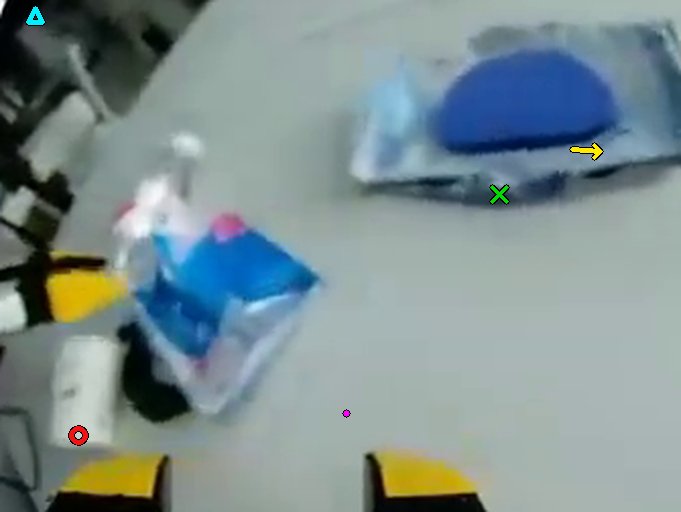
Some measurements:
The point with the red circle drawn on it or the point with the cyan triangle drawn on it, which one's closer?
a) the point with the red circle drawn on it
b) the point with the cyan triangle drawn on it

a) the point with the red circle drawn on it

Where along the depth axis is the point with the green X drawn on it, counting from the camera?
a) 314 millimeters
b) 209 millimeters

b) 209 millimeters

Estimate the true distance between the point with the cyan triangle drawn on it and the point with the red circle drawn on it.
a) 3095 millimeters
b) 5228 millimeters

b) 5228 millimeters

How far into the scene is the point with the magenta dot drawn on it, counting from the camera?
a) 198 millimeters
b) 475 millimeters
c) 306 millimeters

a) 198 millimeters

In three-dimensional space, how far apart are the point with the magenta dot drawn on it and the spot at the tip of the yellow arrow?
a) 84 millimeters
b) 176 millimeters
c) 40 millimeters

b) 176 millimeters

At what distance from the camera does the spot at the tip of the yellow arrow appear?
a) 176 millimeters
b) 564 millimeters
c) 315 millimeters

a) 176 millimeters

